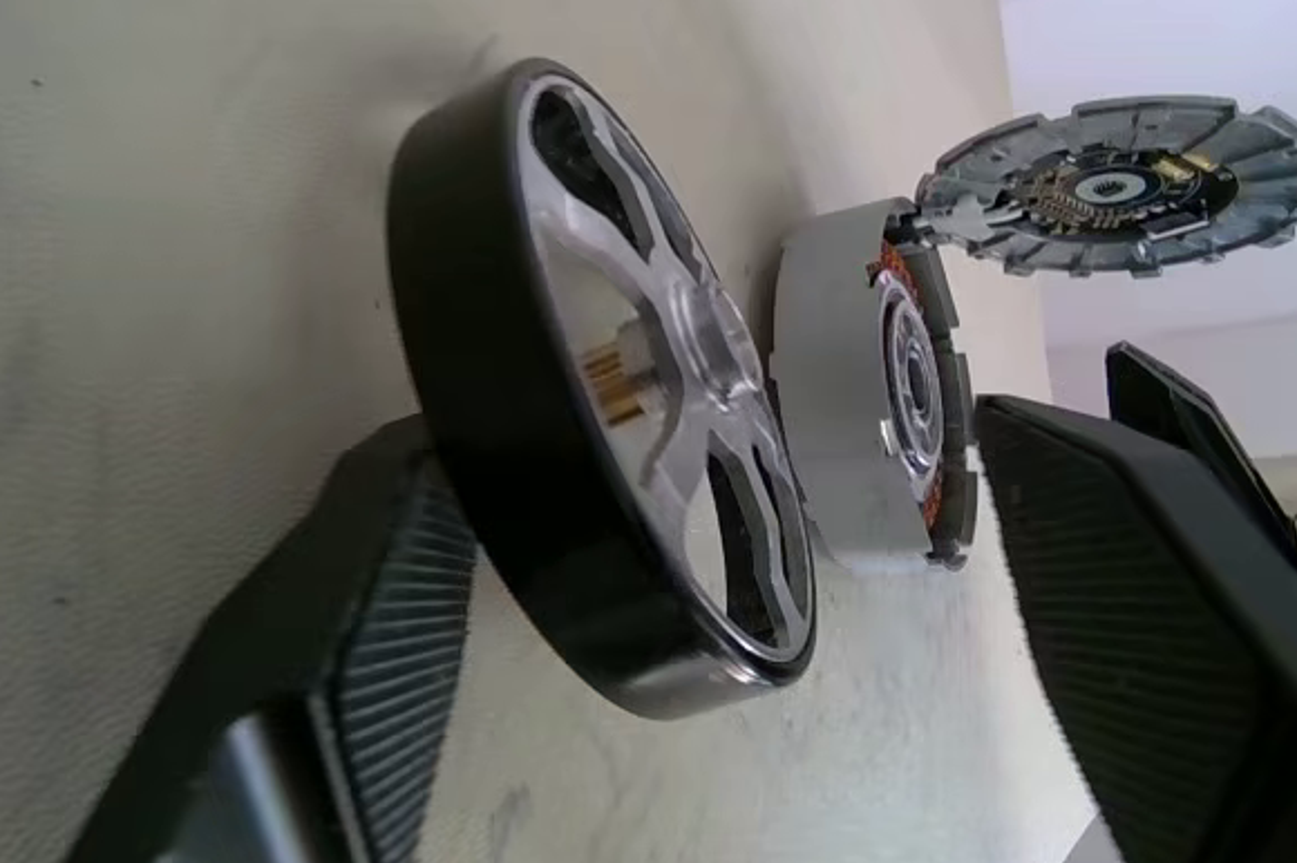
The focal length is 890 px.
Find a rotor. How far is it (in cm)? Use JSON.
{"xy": [595, 454], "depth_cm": 7.4}
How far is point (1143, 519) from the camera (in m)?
0.069
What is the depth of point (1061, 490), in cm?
8.2
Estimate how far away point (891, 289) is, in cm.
21.7
